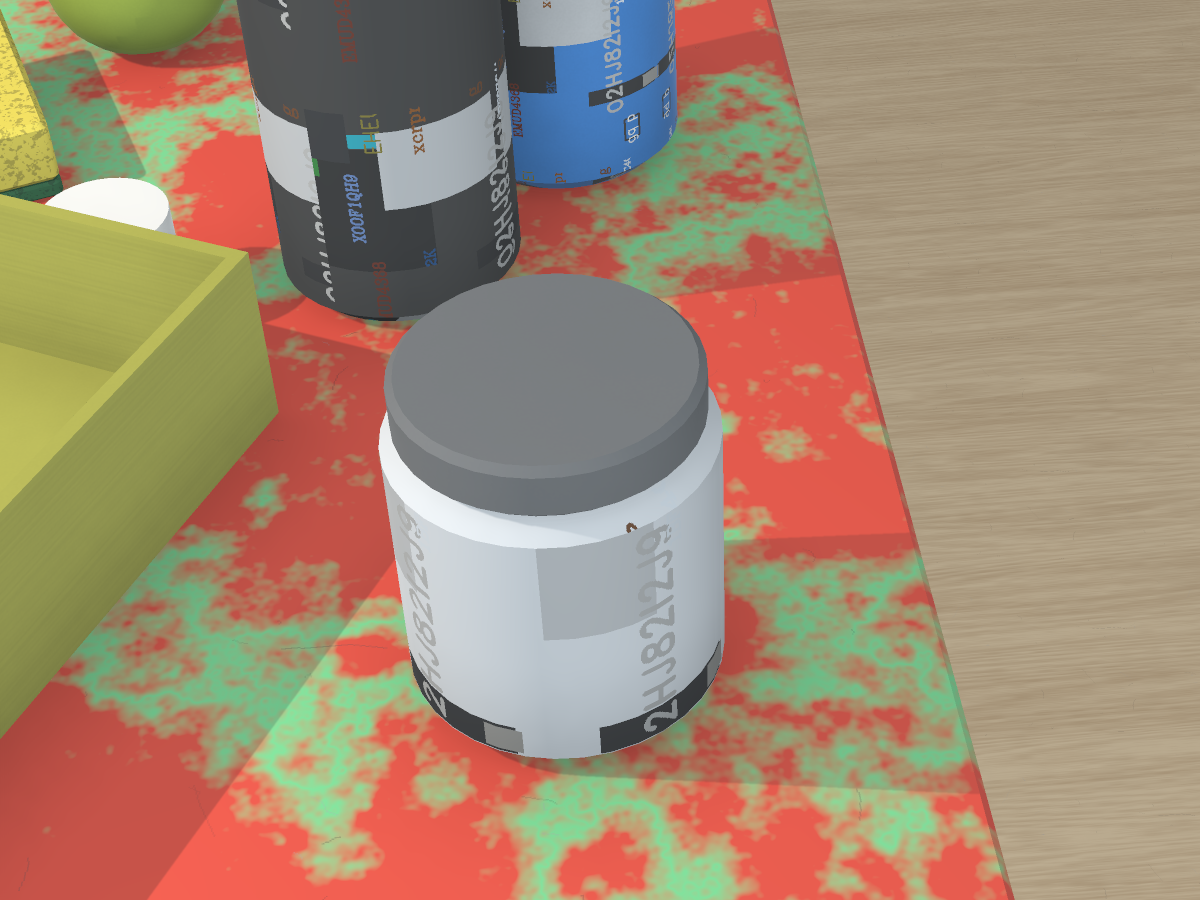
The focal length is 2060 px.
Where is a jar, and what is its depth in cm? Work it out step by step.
Pixel: (556, 513)
Edges: (526, 276), (599, 754)
Span in the image = sqrt((599 - 526)**2 + (754 - 276)**2) = 484 px
Actual span ~ 11.8 cm
Depth = focal length * actual span / span in the image = 2060 * 11.8 / 484 = 50.2 cm
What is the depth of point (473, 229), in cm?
63.8
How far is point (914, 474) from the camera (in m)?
1.631
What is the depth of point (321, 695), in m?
0.534
